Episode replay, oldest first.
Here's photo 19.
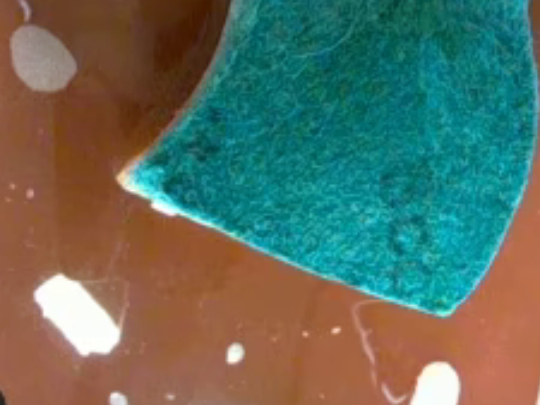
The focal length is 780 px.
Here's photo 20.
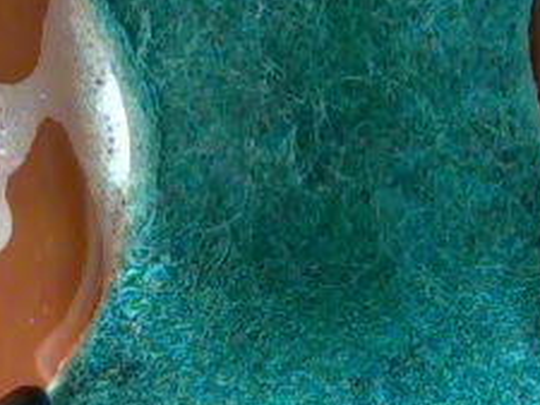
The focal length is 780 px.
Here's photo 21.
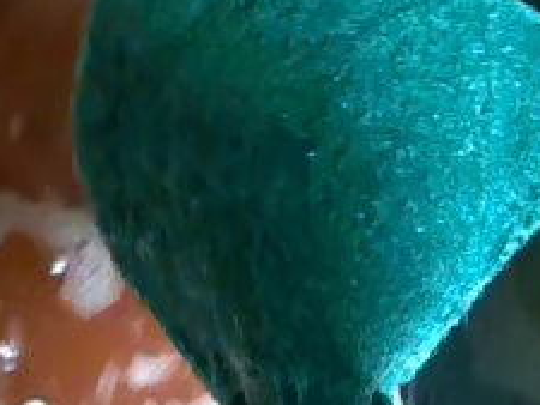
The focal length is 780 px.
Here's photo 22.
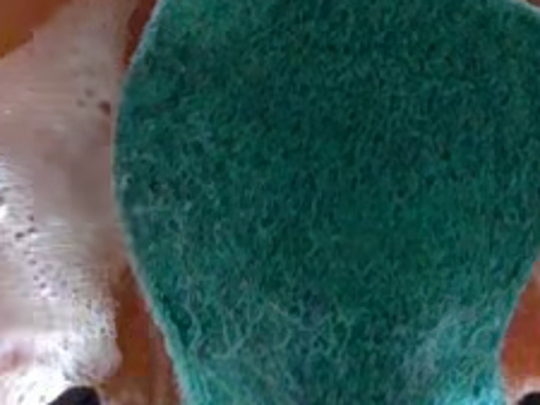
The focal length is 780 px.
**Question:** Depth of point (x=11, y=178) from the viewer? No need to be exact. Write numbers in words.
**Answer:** Twelve centimetres

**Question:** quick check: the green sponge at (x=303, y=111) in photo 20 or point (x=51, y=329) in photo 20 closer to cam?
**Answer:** The green sponge at (x=303, y=111) in photo 20

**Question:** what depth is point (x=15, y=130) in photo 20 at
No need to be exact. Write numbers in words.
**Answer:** Eleven centimetres

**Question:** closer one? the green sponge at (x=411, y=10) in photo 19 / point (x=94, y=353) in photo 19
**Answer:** The green sponge at (x=411, y=10) in photo 19

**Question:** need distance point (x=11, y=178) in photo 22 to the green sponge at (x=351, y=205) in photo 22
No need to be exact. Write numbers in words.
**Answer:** Six centimetres

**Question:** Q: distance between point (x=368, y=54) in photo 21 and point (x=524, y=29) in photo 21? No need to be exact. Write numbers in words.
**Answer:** Two centimetres

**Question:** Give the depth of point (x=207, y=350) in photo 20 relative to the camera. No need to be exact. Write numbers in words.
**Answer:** Ten centimetres

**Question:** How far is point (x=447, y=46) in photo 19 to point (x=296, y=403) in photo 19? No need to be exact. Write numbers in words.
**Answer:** Nine centimetres

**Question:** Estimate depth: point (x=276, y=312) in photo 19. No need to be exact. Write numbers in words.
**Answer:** Seventeen centimetres

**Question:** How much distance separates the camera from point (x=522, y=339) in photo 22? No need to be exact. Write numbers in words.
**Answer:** Twelve centimetres

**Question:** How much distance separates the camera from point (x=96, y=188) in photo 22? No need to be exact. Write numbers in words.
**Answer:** Twelve centimetres

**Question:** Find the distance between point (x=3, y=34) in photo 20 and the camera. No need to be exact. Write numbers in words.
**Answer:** Eleven centimetres

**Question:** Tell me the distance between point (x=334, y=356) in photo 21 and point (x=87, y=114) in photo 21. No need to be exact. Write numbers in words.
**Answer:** Four centimetres

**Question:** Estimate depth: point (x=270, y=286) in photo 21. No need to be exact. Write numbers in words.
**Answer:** Eight centimetres

